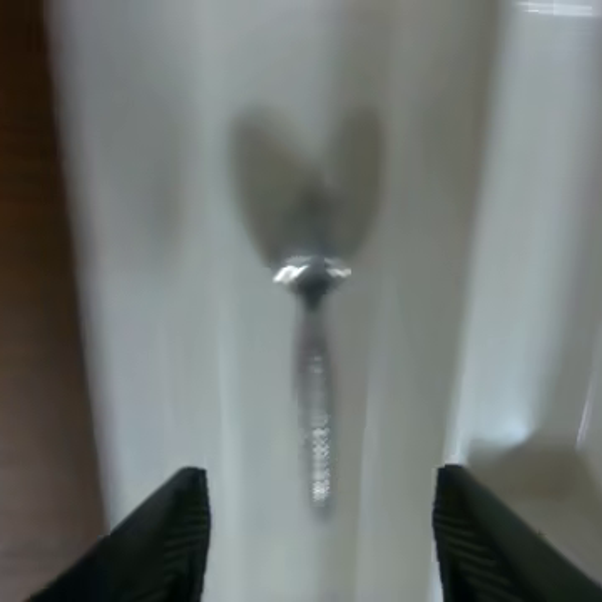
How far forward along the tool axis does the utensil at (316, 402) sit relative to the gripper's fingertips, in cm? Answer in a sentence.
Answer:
The axial distance from the jaws to the utensil at (316, 402) is 9 cm.
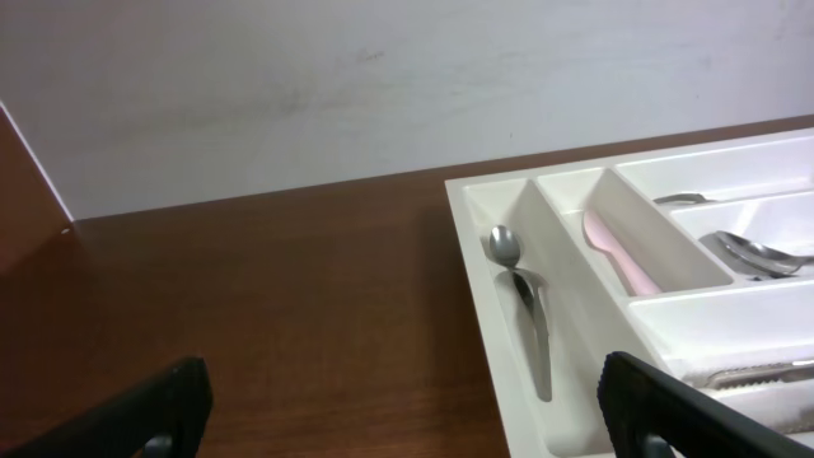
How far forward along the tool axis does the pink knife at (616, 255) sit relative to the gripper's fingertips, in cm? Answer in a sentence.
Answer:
The axial distance from the jaws to the pink knife at (616, 255) is 26 cm.
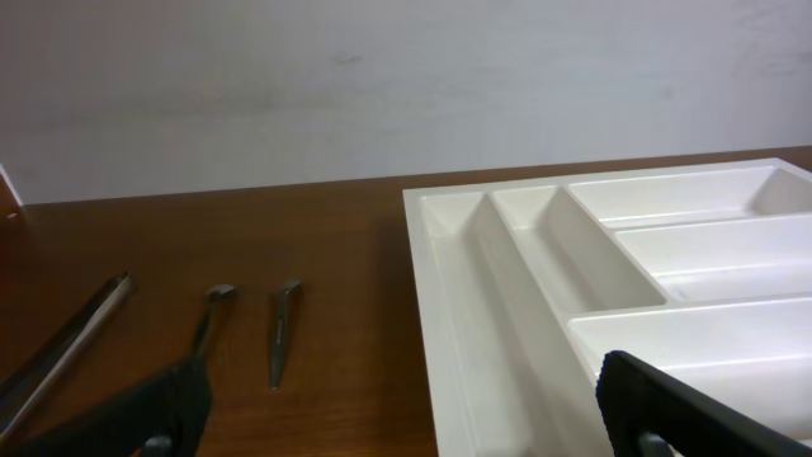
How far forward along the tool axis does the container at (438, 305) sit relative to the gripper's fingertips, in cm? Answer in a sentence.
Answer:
The axial distance from the jaws to the container at (438, 305) is 16 cm.
